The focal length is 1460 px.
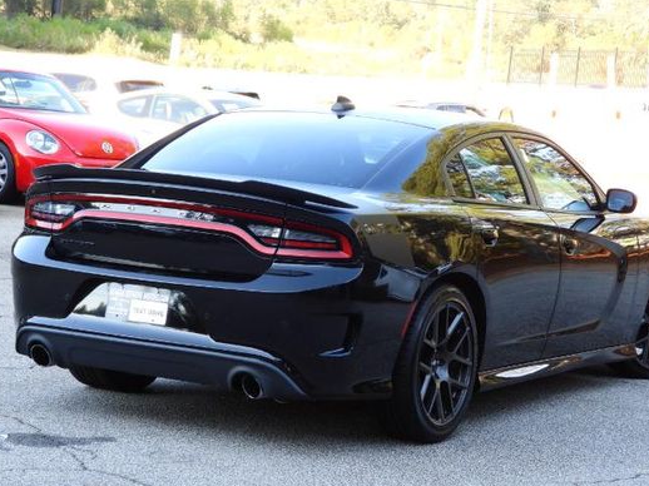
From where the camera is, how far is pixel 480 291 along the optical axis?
21.6 feet

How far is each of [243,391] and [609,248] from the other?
2.63 meters

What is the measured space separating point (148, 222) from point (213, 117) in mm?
1528

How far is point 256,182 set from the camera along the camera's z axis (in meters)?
5.95

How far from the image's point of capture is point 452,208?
6503 millimetres

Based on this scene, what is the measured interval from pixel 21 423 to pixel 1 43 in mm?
62386

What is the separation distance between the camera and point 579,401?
764 centimetres

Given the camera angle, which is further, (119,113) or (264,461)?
(119,113)

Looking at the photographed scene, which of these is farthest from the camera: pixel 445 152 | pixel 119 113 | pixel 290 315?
pixel 119 113

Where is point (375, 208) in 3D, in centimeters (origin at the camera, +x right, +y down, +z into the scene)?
(21, -14, 602)

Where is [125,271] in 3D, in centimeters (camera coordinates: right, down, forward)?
(-82, 12, 604)

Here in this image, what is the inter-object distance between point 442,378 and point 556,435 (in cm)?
72

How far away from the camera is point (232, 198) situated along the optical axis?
5849 millimetres

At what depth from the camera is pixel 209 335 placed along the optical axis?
5.85 m

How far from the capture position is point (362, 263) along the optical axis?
5.80m

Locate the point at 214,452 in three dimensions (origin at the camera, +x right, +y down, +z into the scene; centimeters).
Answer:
(-44, 84, 589)

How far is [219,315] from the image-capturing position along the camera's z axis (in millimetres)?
5813

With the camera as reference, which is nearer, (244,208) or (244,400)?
(244,208)

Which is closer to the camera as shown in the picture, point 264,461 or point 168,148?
point 264,461

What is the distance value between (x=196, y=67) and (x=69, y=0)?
44.0 ft

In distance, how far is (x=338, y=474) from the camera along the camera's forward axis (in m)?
5.74

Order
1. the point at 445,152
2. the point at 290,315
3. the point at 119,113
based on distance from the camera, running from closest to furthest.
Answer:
1. the point at 290,315
2. the point at 445,152
3. the point at 119,113

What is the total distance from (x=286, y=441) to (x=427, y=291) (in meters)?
0.88
